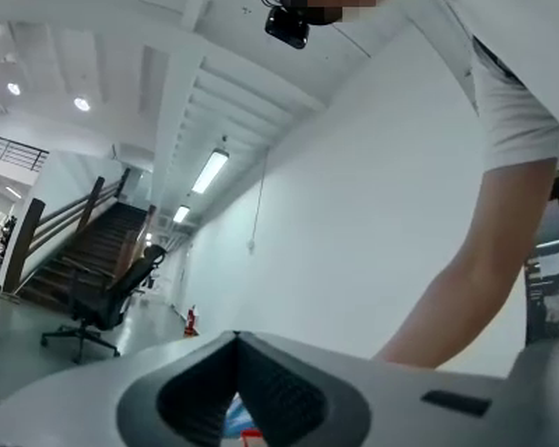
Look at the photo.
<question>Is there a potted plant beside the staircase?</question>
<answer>No</answer>
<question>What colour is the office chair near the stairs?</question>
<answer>Black</answer>
<question>Camera distance of the ceiling strips located at (x=208, y=172)? No need to be exact.</question>
<answer>2.5 m</answer>
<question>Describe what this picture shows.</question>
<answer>A low, tilted view across a pale surface shows gripper jaws at the bottom edge, a person's arm on the right, a tall white wall, and an office chair near a staircase under ceiling lights.</answer>
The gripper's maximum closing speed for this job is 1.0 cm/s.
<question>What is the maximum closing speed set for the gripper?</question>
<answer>1.0 cm/s</answer>
